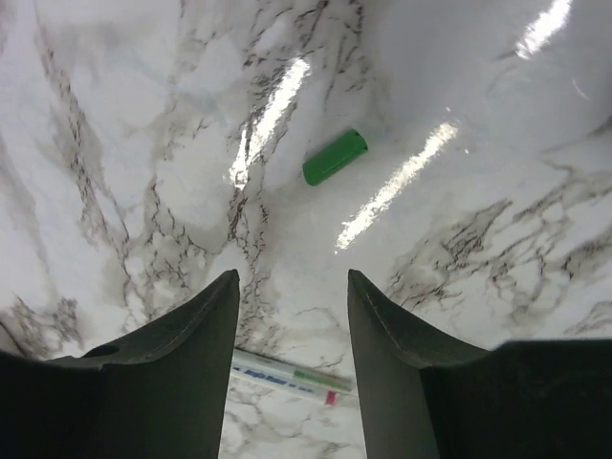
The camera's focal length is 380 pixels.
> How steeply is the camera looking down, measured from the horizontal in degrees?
52
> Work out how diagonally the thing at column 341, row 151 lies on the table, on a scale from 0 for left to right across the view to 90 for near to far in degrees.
40
